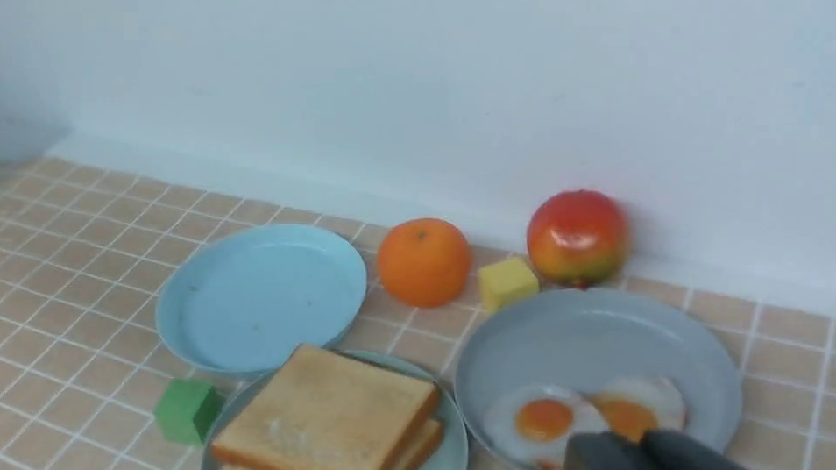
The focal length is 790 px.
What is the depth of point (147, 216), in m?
0.843
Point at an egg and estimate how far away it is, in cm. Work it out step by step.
Location: (540, 414)
Endpoints: (506, 455), (576, 392)
Size in pixels = √((576 - 506)² + (455 - 392)²) = 94 px
Physical size ≈ 6.7 cm
Depth = focal length × physical size / size in pixels = 790 × 6.7 / 94 = 56.3 cm
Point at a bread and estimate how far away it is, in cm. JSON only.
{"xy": [317, 433], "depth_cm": 53.0}
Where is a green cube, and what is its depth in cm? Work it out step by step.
Location: (189, 405)
Endpoints: (170, 440), (203, 381)
Size in pixels = √((203 - 170)² + (440 - 381)²) = 68 px
Physical size ≈ 5.1 cm
Depth = focal length × physical size / size in pixels = 790 × 5.1 / 68 = 59.2 cm
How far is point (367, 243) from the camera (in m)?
0.740
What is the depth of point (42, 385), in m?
0.682
